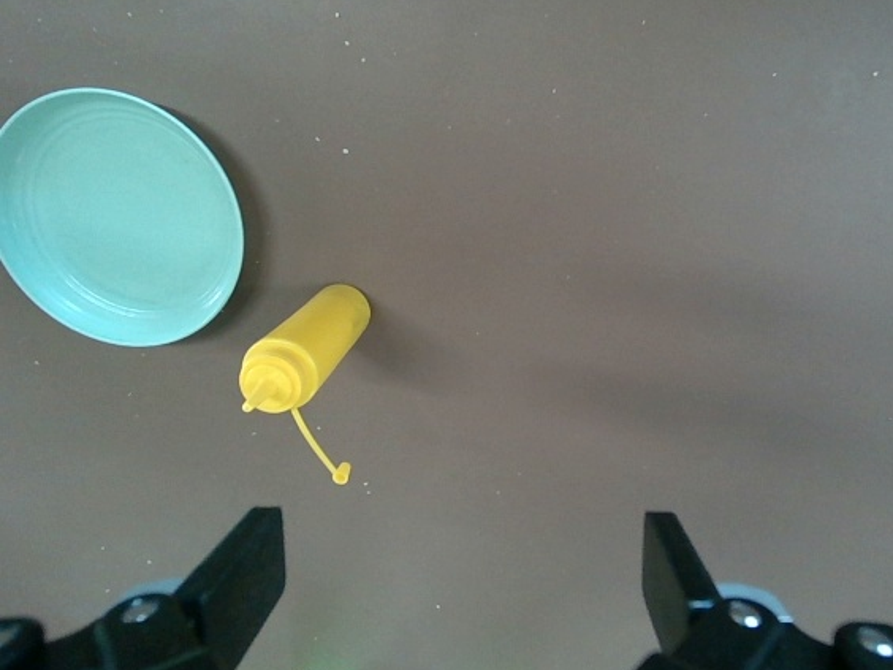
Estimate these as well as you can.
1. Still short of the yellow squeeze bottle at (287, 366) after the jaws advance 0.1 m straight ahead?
yes
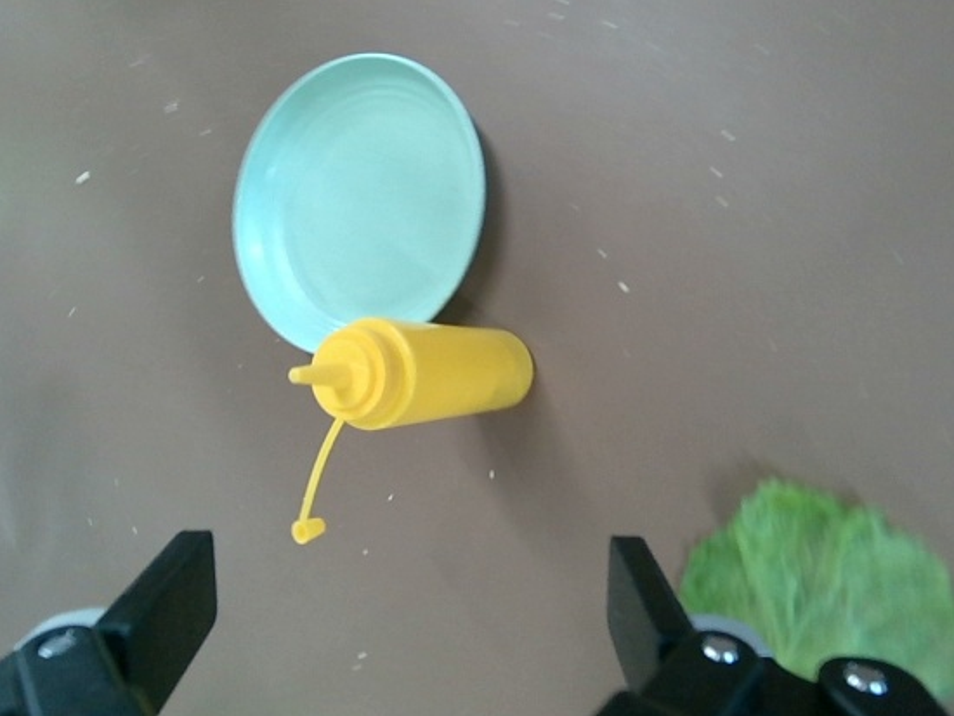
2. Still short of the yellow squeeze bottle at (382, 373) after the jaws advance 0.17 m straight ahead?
no
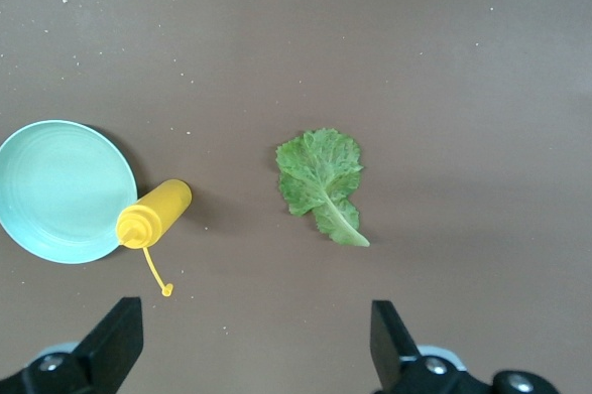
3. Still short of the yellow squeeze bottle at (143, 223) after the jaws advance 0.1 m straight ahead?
yes
